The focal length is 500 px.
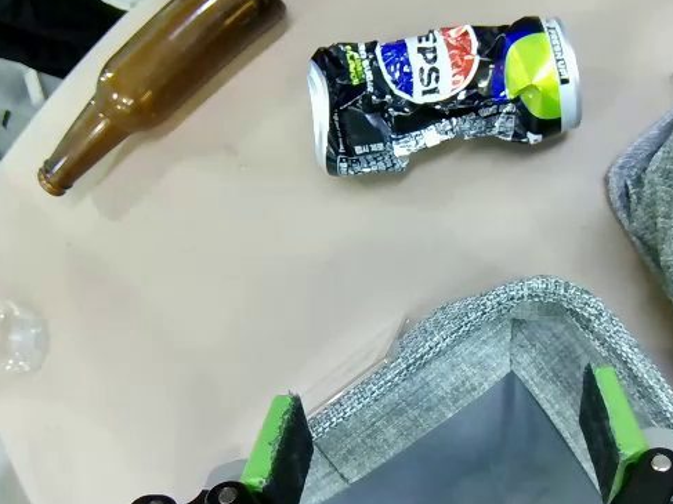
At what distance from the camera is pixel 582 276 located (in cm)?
22.0

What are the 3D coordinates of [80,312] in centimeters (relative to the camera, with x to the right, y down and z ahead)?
(-17.7, 4.1, 31.5)

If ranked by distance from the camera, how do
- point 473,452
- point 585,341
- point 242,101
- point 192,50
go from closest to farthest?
point 585,341
point 473,452
point 192,50
point 242,101

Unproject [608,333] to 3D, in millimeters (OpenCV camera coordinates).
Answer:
(85, 25, 139)

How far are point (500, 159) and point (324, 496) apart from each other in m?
0.20

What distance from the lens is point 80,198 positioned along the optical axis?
0.33 metres

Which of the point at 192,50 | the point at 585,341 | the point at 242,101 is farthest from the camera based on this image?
the point at 242,101

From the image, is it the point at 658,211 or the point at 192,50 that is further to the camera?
the point at 192,50

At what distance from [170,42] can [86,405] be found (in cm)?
24.3

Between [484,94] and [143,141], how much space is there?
22.1 cm

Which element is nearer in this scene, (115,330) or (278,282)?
(278,282)

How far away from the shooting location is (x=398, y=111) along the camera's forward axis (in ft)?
0.72

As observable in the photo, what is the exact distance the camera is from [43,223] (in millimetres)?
338

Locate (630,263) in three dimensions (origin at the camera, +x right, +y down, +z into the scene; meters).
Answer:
(0.141, 0.005, 0.212)

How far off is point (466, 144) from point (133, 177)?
0.692ft

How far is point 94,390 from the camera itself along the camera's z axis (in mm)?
305

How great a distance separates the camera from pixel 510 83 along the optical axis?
194mm

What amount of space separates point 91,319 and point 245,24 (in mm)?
214

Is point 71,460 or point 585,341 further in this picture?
point 71,460

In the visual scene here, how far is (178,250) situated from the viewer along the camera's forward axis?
0.29m

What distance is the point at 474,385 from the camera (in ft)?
0.72

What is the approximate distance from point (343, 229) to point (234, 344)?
3.50 inches

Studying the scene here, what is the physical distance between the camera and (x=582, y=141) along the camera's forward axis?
0.742 ft
